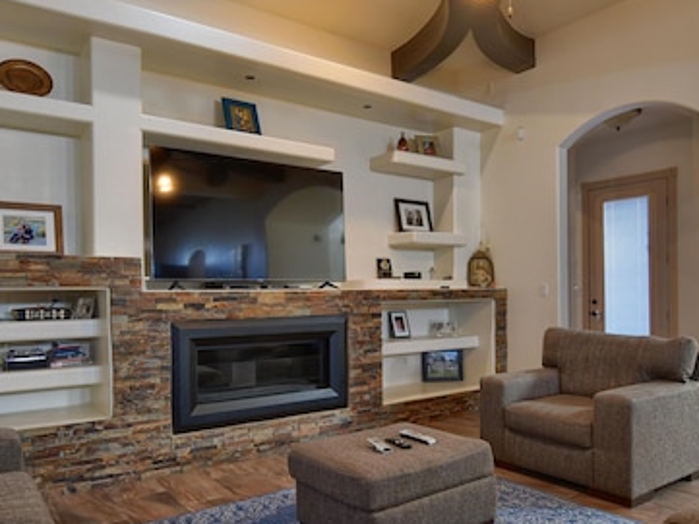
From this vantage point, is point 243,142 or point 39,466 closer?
point 39,466

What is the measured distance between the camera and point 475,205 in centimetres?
495

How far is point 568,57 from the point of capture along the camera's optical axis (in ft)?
13.0

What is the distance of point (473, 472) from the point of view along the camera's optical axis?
7.05 ft

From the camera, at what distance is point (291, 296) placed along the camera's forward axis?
3.52m

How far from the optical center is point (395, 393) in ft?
13.8

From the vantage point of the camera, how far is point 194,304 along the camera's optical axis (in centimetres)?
314

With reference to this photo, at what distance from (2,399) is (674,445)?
365 centimetres

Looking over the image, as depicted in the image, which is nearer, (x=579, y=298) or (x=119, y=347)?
(x=119, y=347)

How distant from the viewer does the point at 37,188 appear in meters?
3.05

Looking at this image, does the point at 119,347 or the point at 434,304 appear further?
the point at 434,304

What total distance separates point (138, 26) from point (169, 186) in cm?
171

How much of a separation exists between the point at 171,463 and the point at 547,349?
2.52m

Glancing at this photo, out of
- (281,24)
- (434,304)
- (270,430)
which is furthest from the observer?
(434,304)

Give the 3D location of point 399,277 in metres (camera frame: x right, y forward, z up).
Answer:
(0.44, 4.69, -0.15)

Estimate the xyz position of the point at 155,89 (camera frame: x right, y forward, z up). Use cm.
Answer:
(-128, 345, 112)

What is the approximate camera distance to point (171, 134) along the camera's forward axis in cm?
313

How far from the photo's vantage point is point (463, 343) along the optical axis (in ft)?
15.0

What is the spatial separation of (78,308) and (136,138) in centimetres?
106

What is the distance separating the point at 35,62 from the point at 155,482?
97.8 inches

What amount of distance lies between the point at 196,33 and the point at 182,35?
55 millimetres

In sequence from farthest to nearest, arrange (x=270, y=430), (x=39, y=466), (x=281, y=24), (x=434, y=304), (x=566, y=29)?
(x=434, y=304), (x=270, y=430), (x=39, y=466), (x=566, y=29), (x=281, y=24)

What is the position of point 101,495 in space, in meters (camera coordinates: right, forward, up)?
(-1.33, 2.65, -1.26)
